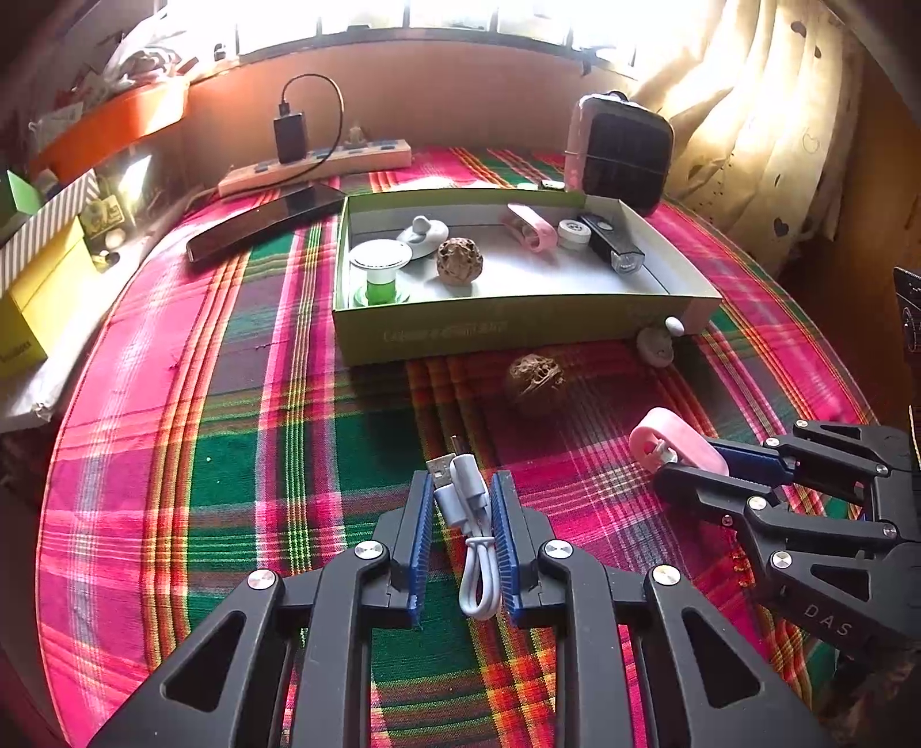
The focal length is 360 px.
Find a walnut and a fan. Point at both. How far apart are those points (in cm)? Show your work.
Walnut: pixel (459, 260), depth ≈ 19.9 cm
Fan: pixel (618, 152), depth ≈ 27.5 cm
Gap across the image ≈ 23.2 cm
Depth gap = 27.5 - 19.9 = 7.6 cm
Straight-line distance = √(gap across the image² + depth gap²) = √(23.2² + 7.6²) = 24.4 cm
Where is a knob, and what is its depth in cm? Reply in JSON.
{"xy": [655, 344], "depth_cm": 18.1}
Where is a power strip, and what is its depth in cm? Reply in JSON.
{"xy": [316, 166], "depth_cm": 34.5}
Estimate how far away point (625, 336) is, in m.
0.20
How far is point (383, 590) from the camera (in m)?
0.07
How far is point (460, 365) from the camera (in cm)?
17.9
